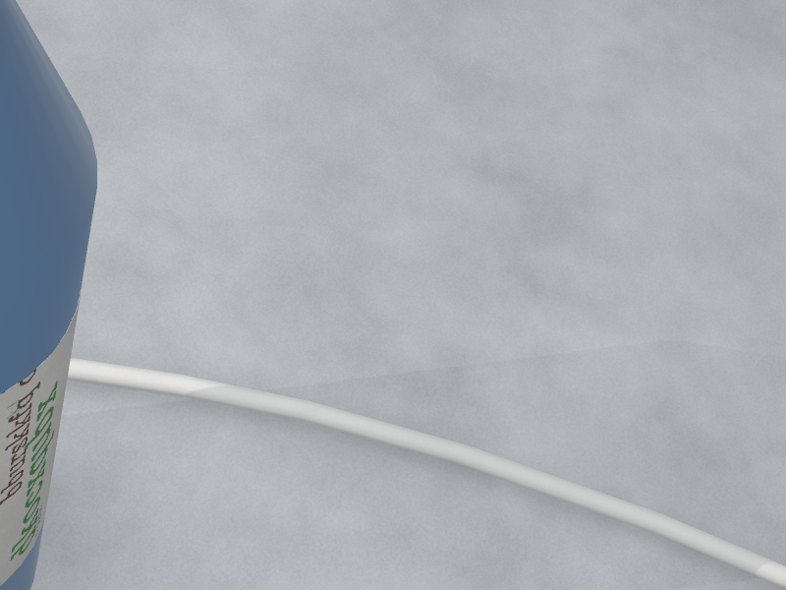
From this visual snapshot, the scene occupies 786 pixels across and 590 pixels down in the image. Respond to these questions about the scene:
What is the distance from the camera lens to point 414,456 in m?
0.510

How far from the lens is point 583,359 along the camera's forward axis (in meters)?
0.550

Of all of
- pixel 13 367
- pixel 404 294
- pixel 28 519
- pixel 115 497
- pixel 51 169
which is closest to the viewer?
pixel 51 169

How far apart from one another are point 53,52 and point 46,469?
0.230 metres

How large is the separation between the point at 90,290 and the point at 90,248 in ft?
0.057

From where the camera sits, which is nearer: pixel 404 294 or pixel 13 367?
pixel 13 367

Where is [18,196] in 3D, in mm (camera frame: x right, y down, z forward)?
(-69, -18, 280)

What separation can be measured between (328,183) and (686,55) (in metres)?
0.184

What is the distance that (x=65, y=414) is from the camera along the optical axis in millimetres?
486

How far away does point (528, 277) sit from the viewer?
1.852 ft

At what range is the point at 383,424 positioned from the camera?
506mm

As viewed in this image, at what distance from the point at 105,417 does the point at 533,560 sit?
0.480ft

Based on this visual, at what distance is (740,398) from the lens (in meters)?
0.558

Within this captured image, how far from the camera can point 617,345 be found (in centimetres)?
55.8

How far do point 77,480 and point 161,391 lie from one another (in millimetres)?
41

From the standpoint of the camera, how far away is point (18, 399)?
1.070 ft

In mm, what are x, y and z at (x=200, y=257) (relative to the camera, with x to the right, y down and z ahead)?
(-67, -13, 533)

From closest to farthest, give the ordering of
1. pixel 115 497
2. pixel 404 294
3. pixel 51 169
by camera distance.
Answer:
pixel 51 169 < pixel 115 497 < pixel 404 294

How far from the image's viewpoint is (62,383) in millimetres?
354

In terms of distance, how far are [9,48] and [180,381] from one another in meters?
0.239

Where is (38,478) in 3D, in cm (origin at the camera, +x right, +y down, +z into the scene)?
(-8.8, 4.5, 37.8)

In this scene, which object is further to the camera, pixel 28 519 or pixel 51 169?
pixel 28 519
